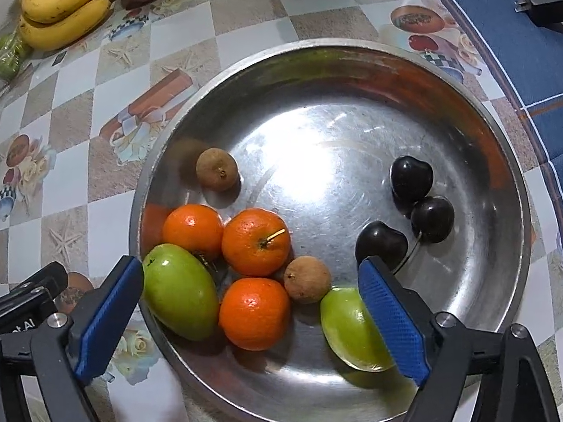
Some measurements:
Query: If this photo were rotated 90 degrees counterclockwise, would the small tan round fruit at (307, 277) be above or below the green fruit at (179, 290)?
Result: Above
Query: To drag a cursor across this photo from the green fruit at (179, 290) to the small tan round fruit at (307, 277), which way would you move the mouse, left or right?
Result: Right
